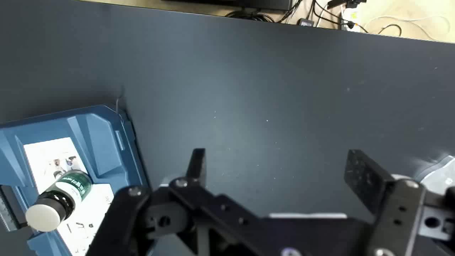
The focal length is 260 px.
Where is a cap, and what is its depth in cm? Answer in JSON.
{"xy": [46, 213], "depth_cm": 43.0}
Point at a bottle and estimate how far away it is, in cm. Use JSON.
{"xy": [60, 199], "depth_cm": 45.1}
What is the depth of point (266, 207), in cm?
67.5
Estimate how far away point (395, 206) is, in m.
0.093
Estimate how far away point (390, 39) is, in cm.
55.4
